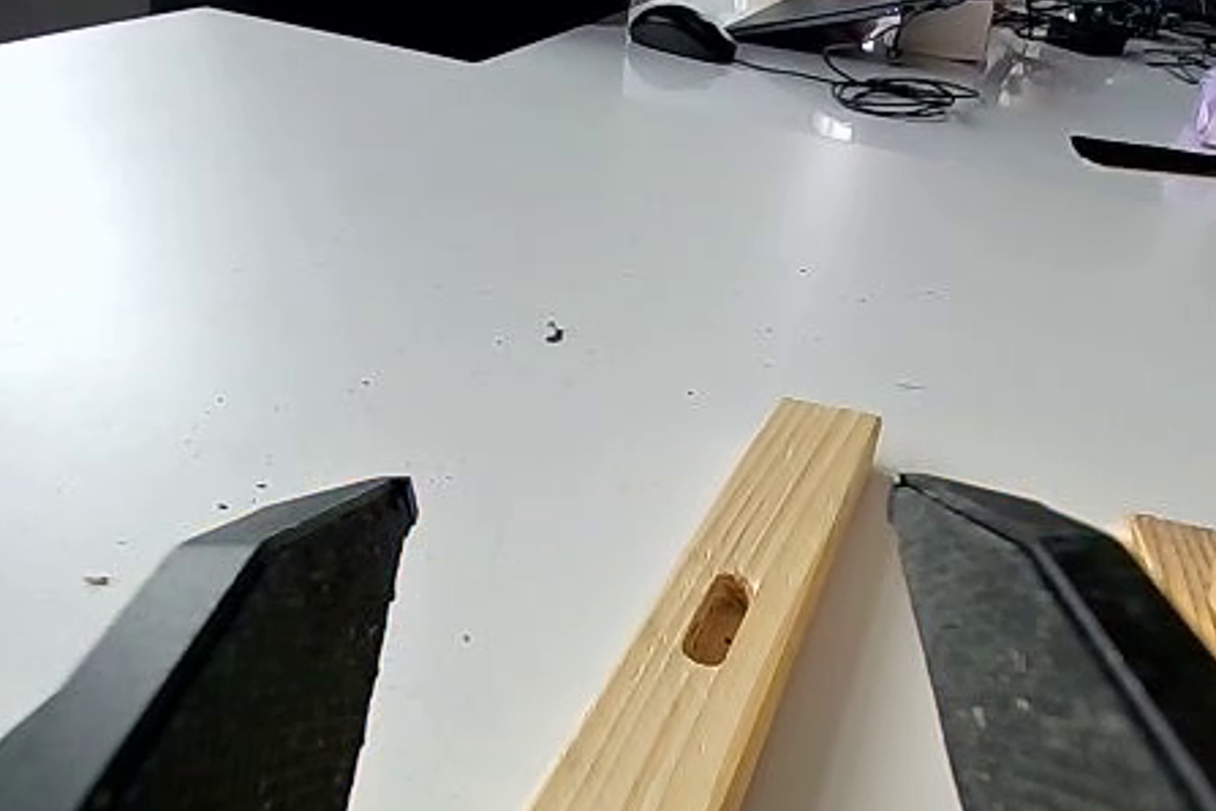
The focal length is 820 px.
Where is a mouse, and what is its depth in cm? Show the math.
Position in the image: (670, 28)
Edge pixels: (634, 18), (734, 43)
Size in the image = √((734 - 634)² + (43 - 18)²) = 103 px
True size ≈ 10.0 cm
Depth = focal length × true size / size in the image = 820 × 10.0 / 103 = 79.6 cm
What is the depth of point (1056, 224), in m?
0.500
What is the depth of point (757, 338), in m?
0.343
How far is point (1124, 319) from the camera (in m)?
0.396
